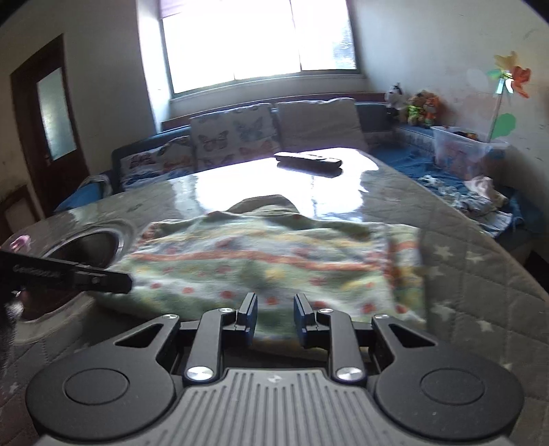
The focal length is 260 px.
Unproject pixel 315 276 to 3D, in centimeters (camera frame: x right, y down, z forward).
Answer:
(3.2, 3.1, 20.0)

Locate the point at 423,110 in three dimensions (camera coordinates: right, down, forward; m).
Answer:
(1.084, -0.925, 1.454)

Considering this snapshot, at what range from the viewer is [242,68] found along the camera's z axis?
224.2 cm

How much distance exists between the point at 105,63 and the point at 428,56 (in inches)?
99.33

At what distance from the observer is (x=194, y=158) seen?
1722mm

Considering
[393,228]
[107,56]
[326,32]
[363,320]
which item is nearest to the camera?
[363,320]

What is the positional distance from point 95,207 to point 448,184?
144.9 cm

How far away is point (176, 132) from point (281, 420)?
201.8 centimetres

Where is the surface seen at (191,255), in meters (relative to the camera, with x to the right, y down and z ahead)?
(-0.082, 0.017, 0.243)

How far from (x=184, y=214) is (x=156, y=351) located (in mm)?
350

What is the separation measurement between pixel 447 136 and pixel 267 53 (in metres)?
2.042

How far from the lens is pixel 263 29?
2.023 metres

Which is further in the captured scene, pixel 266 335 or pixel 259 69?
pixel 259 69

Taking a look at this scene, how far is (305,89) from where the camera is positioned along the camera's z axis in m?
2.288

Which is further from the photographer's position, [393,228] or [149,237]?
[149,237]

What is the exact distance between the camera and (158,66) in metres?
1.820

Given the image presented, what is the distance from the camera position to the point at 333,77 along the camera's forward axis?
7.389 ft

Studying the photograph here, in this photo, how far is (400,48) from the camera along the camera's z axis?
1494mm

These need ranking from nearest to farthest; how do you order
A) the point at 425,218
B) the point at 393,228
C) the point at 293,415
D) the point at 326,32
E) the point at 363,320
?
the point at 293,415, the point at 363,320, the point at 393,228, the point at 425,218, the point at 326,32

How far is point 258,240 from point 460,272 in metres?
0.199

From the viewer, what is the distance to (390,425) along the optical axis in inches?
1.44

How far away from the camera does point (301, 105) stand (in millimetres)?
1652

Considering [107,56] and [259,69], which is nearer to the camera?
[107,56]
